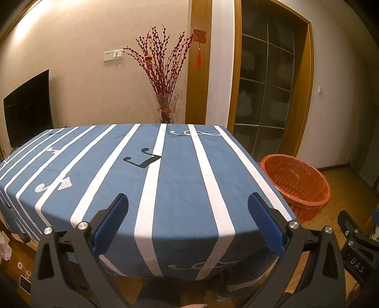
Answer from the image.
**Question:** Next, the distance between the tabletop located at (180, 189) and point (95, 136).
a: 19.0 in
b: 32.9 in
**Answer:** a

**Question:** Next, the distance between point (107, 136) and the red hanging ornament located at (199, 36).
a: 91.6 in
b: 45.4 in
c: 22.5 in
d: 11.1 in
**Answer:** c

**Question:** Next, the distance between point (142, 239) and point (274, 63).
a: 74.7 in
b: 253.7 in
c: 137.7 in
**Answer:** a

**Question:** Next, the distance between point (223, 234) and point (169, 100).
a: 28.4 in
b: 15.8 in
**Answer:** a

**Question:** distance from camera to the tabletop located at (180, 189)?
a: 20.2 in
b: 11.7 in
c: 60.0 in
d: 34.8 in
**Answer:** b

**Question:** Along the optical axis, what's the offset from the red hanging ornament located at (199, 36) to point (131, 44)?
a: 14.9 in
b: 9.0 in
**Answer:** a

**Question:** Point (142, 239) or point (274, 63), farther from camera?
a: point (274, 63)
b: point (142, 239)
**Answer:** a

**Question:** Does point (223, 234) or point (95, 136) sit farther from the camera?
a: point (95, 136)
b: point (223, 234)
**Answer:** a

